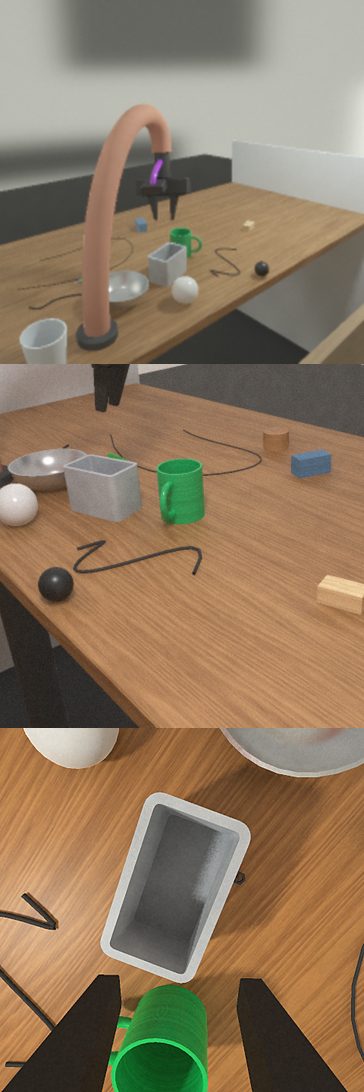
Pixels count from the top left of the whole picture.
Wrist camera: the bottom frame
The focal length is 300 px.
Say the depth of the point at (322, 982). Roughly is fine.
Approx. 28cm

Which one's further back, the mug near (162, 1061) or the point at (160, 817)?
The mug near (162, 1061)

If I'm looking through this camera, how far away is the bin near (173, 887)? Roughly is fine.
Approx. 26cm

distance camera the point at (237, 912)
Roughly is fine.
Approx. 27cm

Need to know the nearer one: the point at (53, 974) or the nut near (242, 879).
The nut near (242, 879)

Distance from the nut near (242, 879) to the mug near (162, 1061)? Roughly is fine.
Approx. 18cm

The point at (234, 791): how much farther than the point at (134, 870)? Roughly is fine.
Approx. 5cm

